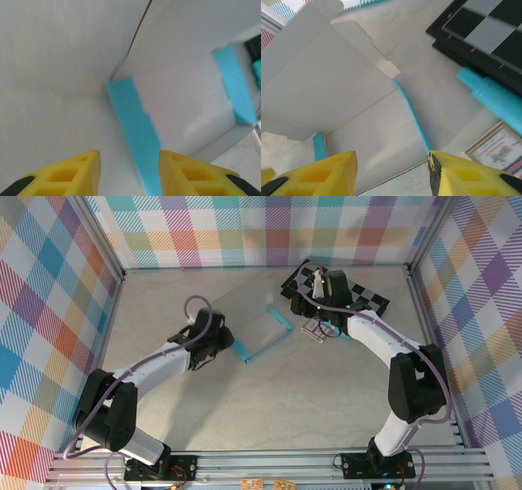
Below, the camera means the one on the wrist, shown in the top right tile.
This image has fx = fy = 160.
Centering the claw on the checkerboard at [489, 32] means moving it 124 mm to the right and 58 mm up.
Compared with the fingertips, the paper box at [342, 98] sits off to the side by 81 mm to the left.
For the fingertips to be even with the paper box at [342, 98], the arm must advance 173 mm.
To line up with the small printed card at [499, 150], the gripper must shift right.
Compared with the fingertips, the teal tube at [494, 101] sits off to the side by 123 mm to the right.
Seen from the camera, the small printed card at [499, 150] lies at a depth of 180 mm.
